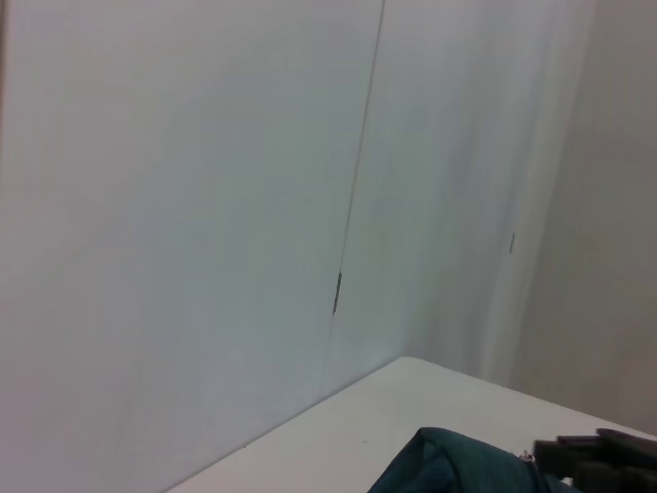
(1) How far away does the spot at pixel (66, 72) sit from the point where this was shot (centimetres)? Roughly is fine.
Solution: The camera is 32 cm from the spot at pixel (66, 72).
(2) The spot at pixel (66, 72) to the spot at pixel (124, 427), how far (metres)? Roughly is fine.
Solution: Somewhere around 0.23 m.
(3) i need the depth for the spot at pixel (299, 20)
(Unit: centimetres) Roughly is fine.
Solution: The depth is 48 cm.
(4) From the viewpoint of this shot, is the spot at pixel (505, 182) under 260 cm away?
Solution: Yes.
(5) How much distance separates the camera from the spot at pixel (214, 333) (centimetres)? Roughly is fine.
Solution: The depth is 48 cm.
